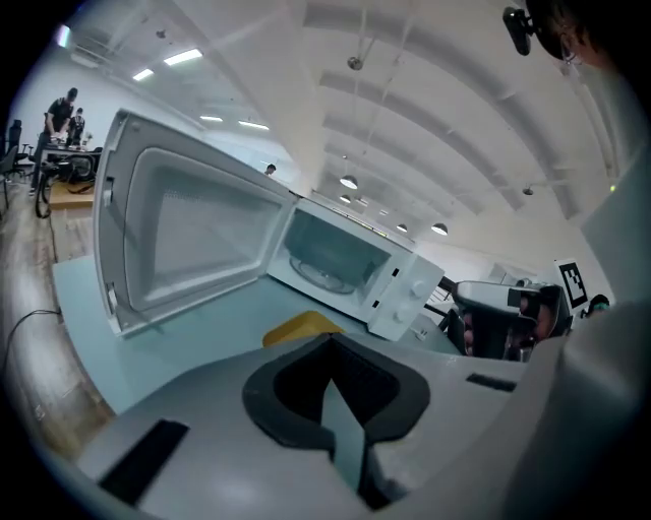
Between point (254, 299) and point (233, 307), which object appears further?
point (254, 299)

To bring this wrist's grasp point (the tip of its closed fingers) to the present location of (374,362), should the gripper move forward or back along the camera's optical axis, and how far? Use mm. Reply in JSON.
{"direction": "back", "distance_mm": 42}

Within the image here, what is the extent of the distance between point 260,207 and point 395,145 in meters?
4.627

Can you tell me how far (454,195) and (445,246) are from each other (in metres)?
2.291

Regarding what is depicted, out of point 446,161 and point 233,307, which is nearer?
point 233,307

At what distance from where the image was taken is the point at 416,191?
463.9 cm

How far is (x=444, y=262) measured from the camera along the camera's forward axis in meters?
5.017

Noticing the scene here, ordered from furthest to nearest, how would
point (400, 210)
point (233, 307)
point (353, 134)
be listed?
point (400, 210), point (353, 134), point (233, 307)

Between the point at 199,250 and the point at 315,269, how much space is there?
15.56 inches

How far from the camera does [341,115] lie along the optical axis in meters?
3.097

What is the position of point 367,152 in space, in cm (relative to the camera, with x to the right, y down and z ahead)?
(125.5, -325.6, 410.7)

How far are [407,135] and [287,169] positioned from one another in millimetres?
3802

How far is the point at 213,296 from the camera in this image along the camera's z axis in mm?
248

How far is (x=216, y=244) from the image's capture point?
0.225 m

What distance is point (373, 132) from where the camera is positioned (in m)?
3.234

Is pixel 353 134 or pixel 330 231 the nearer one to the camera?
pixel 330 231

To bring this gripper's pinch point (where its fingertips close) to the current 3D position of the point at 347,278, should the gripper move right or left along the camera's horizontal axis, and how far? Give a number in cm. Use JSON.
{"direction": "right", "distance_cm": 7.7}

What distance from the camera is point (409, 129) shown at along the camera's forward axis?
2.594 m

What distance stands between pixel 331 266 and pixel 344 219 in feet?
1.020

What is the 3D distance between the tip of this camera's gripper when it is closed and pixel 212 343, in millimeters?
214

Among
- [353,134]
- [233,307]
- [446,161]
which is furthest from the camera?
[353,134]

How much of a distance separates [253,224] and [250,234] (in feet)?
0.069

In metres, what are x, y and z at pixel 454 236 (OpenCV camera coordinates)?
(4.882, -0.859, 4.896)

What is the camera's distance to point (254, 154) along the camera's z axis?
4.382m

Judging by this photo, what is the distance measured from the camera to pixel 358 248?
630 millimetres

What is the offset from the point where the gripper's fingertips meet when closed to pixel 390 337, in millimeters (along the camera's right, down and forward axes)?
(171, 172, 280)

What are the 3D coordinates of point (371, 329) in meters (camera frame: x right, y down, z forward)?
(0.123, 0.195, 0.391)
